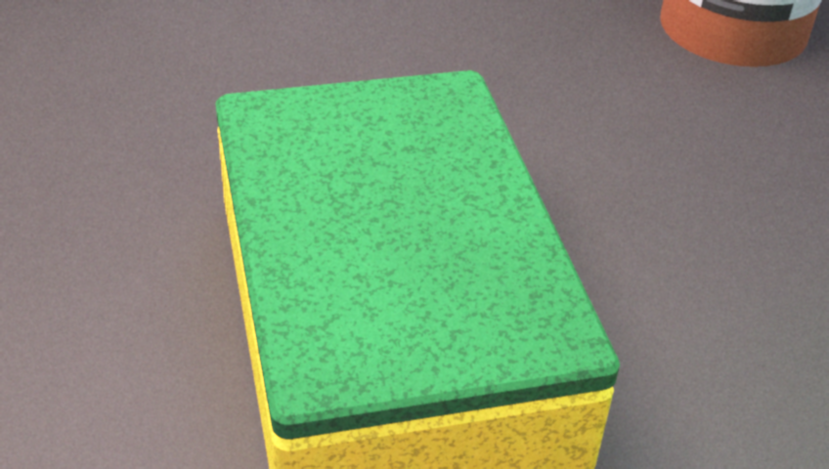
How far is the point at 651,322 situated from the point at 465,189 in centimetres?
5.4

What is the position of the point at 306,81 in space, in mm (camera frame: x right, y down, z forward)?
(-30, -42, 315)

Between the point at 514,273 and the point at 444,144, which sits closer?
the point at 514,273

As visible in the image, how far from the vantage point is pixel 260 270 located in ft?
0.70

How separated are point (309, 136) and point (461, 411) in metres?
0.08

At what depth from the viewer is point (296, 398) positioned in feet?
0.63

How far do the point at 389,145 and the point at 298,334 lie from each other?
5.8cm

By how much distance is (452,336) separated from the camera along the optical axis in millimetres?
203

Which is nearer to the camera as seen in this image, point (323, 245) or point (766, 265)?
point (323, 245)

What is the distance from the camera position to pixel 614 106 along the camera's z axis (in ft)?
1.03

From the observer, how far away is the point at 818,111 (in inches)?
12.39

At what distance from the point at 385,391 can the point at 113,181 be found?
0.386 ft

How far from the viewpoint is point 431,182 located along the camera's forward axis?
235 millimetres

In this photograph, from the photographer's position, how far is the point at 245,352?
24.1cm

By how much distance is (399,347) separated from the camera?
20.1 centimetres

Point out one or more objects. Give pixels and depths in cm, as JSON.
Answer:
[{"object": "sponge", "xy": [406, 282], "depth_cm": 21.3}]

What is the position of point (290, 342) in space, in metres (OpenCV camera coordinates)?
(-0.022, 0.019, 0.201)

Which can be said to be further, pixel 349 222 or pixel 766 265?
pixel 766 265
